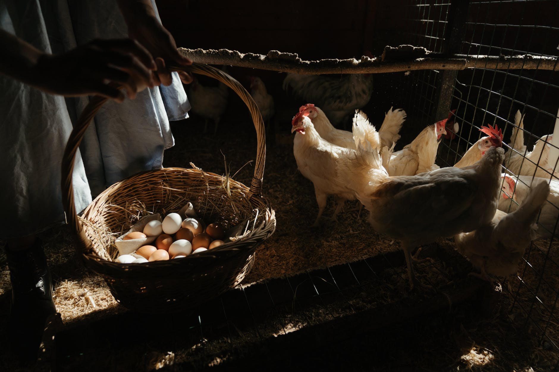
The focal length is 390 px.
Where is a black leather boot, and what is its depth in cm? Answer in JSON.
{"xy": [28, 298], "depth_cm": 85.4}
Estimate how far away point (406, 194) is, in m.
0.879
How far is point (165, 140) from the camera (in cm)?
101.7
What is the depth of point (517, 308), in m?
0.926
